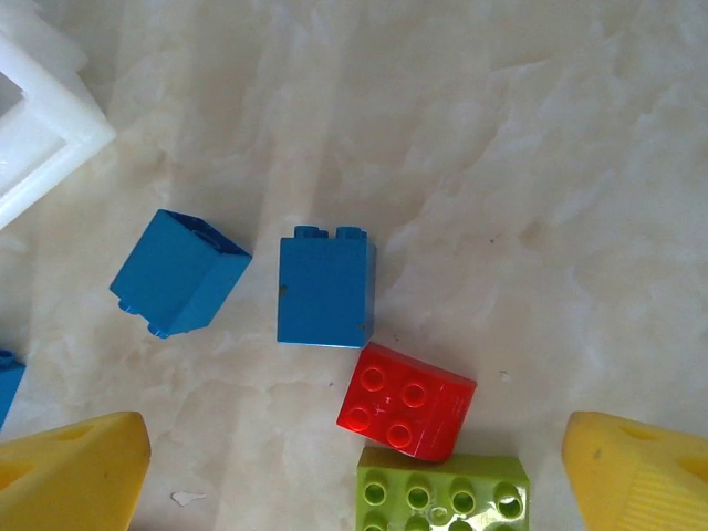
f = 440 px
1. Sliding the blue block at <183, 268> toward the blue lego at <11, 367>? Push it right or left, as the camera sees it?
left
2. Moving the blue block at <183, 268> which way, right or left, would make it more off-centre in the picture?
left
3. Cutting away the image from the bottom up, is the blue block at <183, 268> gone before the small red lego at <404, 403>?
no
